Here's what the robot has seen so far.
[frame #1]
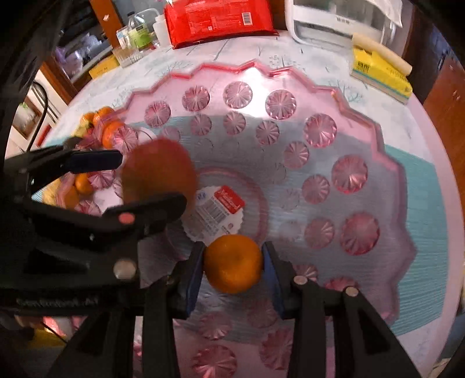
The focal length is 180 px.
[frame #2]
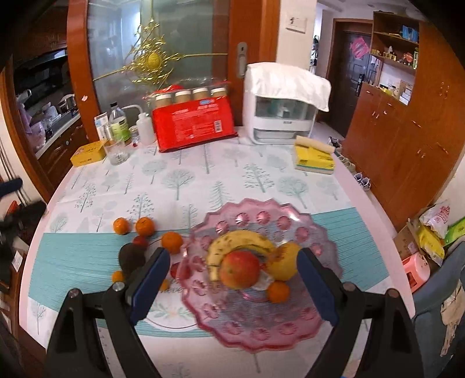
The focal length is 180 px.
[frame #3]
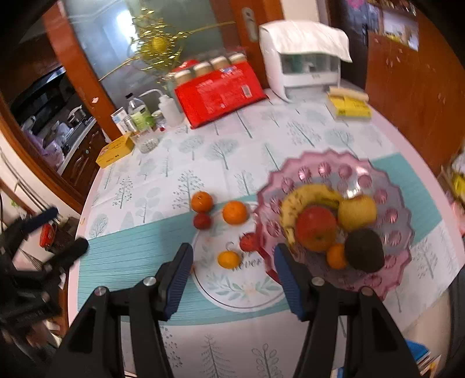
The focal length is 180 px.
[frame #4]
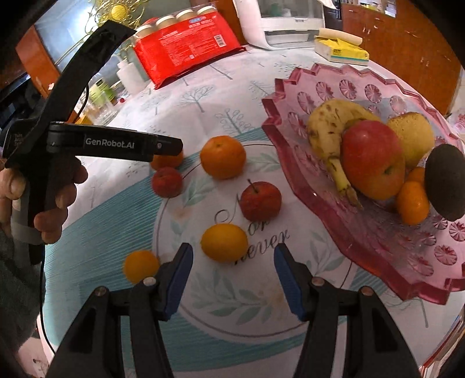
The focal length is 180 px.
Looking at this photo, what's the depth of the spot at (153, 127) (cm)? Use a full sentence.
The distance from the camera to the spot at (153, 127) comes out to 28 cm.
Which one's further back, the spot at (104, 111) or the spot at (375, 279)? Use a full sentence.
As for the spot at (104, 111) and the spot at (375, 279), the farther away is the spot at (104, 111).
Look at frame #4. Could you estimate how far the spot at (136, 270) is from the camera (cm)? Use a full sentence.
From the look of it, the spot at (136, 270) is 13 cm from the camera.
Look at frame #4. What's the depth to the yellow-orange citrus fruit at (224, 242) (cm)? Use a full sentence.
The depth of the yellow-orange citrus fruit at (224, 242) is 13 cm.
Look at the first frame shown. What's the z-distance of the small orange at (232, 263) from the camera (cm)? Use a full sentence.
Seen from the camera, the small orange at (232, 263) lies at a depth of 10 cm.
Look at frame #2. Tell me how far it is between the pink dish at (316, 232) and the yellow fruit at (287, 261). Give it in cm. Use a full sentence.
The segment joining the pink dish at (316, 232) and the yellow fruit at (287, 261) has a length of 10 cm.
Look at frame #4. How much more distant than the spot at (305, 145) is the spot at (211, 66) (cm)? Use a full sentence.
Taking the spot at (305, 145) as the reference, the spot at (211, 66) is farther away by 25 cm.
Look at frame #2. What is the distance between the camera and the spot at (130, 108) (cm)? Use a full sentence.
The spot at (130, 108) lies at roughly 56 cm from the camera.
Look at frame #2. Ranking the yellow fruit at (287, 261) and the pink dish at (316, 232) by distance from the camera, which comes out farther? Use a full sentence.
Comparing how far the yellow fruit at (287, 261) and the pink dish at (316, 232) are from the camera, the farther is the pink dish.
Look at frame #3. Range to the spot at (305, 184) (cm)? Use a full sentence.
The camera is separated from the spot at (305, 184) by 28 cm.
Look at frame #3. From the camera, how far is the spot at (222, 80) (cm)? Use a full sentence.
Seen from the camera, the spot at (222, 80) lies at a depth of 48 cm.
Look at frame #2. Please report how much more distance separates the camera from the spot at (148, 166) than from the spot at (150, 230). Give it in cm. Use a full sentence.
Taking the spot at (150, 230) as the reference, the spot at (148, 166) is farther away by 18 cm.
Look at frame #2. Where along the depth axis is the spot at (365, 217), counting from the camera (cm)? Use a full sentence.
The camera is separated from the spot at (365, 217) by 41 cm.
